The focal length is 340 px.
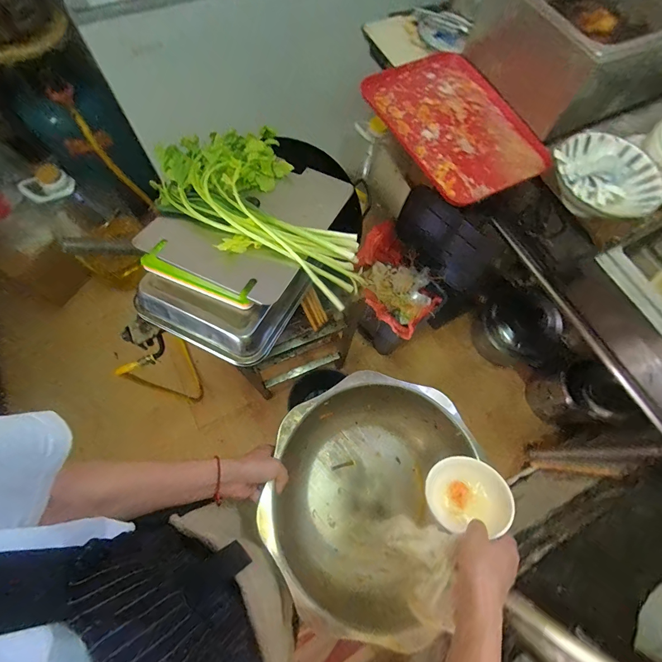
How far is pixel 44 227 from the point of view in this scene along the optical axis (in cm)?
134.1

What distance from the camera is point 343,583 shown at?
542mm

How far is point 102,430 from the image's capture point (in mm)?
1172

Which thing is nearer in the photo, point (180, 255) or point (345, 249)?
point (345, 249)

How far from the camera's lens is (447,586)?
0.387 metres

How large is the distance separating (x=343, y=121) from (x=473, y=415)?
3.906 feet

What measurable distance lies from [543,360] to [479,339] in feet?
0.828

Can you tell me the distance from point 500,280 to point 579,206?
81.4 cm

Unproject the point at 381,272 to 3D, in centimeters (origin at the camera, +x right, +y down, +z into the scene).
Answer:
(17.0, -19.8, 115.7)

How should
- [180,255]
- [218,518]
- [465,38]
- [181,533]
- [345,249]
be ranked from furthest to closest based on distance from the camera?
[465,38], [180,255], [345,249], [218,518], [181,533]

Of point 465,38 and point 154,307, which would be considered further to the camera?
point 465,38

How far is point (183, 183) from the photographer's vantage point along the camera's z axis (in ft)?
1.952

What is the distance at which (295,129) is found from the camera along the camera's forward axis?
1.099m

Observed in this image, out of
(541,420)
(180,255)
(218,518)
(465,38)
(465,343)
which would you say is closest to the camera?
(218,518)

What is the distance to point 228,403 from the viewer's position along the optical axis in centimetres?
136.4

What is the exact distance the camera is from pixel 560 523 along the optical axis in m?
0.937

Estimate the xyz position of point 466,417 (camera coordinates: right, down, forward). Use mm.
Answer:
(551, 352, 1393)

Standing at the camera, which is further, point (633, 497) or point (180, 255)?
point (633, 497)

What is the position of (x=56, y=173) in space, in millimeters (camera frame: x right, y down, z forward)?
(-828, -474, 1037)

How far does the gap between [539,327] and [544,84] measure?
0.898 metres

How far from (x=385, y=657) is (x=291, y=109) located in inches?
54.57

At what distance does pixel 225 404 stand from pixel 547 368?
1.256m

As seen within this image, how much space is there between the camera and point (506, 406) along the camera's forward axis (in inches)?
53.66
